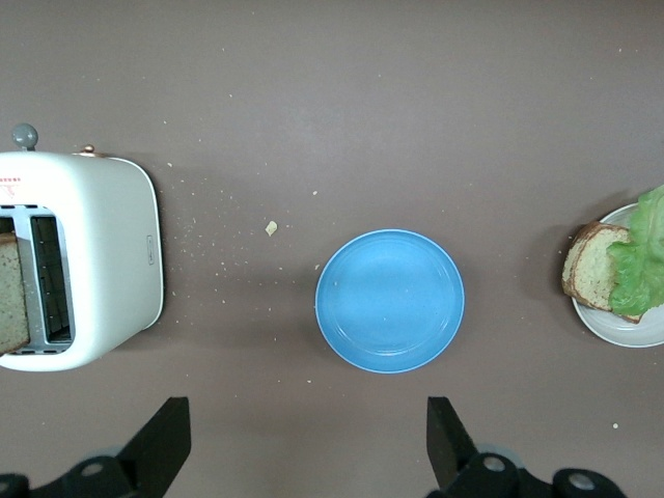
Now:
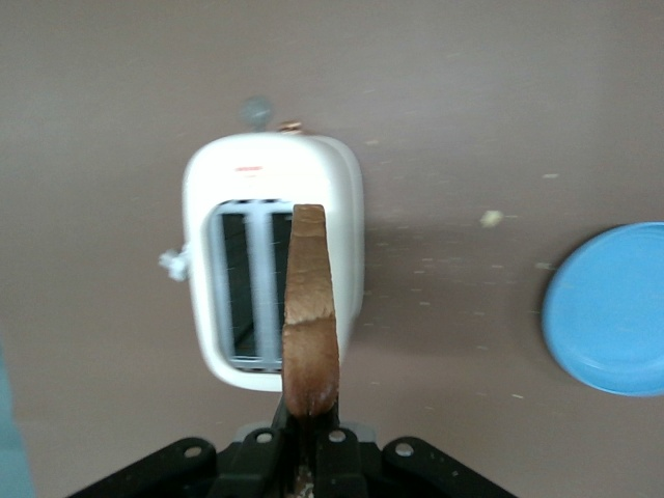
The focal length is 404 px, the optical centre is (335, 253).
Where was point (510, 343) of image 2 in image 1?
[298, 334]
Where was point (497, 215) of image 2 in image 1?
[277, 225]
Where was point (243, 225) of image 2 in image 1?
[14, 227]
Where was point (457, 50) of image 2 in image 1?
[234, 92]
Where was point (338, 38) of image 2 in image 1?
[138, 79]
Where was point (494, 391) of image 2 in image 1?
[289, 377]
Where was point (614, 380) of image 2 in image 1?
[381, 361]
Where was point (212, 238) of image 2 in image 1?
out of view
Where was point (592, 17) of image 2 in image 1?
[333, 72]
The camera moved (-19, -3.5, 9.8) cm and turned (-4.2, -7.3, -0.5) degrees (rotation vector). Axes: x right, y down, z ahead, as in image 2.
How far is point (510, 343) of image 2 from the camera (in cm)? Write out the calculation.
In image 1: (298, 334)
Lens distortion: small
Corrected for the turn = (298, 334) rotated by (4.2, 7.3, 0.5) degrees = (349, 303)
Disparity in x = 349 − 510 = -161 px
Pixels from centre = 349 − 335 = 14 px
Depth = (focal length × move right − pixels from centre × move ahead) ÷ disparity = (404 × (-19) − 14 × 9.8) ÷ (-161) = (-7676 − 137.2) ÷ (-161) = -7813.2 ÷ (-161) = 48.5 cm
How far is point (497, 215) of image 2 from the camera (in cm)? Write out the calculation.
In image 1: (277, 225)
Lens distortion: small
Corrected for the turn = (277, 225) rotated by (4.2, 7.3, 0.5) degrees = (329, 195)
Disparity in x = 329 − 497 = -168 px
Pixels from centre = 329 − 335 = -6 px
Depth = (focal length × move right − pixels from centre × move ahead) ÷ disparity = (404 × (-19) − (-6) × 9.8) ÷ (-168) = (-7676 − (-58.8)) ÷ (-168) = -7617.2 ÷ (-168) = 45.3 cm
